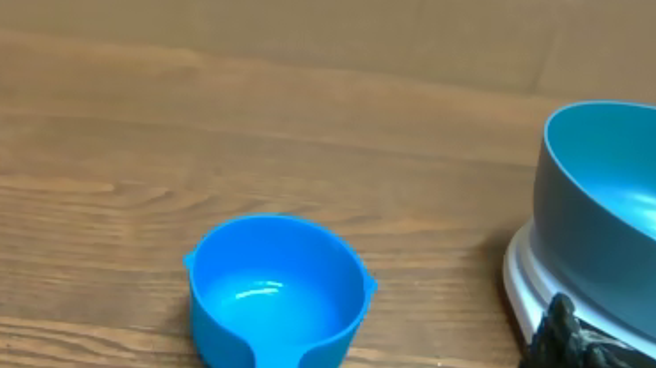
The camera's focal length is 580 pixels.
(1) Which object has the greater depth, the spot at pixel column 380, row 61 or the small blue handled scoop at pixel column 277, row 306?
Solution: The spot at pixel column 380, row 61
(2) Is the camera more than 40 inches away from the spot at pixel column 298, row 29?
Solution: Nope
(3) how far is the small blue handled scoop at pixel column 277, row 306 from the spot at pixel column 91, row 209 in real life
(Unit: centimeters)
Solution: 13.9 centimeters
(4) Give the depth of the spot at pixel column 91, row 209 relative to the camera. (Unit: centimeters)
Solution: 35.9 centimeters
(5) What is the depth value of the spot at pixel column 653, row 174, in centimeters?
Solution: 39.3 centimeters
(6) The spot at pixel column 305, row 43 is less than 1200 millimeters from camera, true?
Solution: Yep
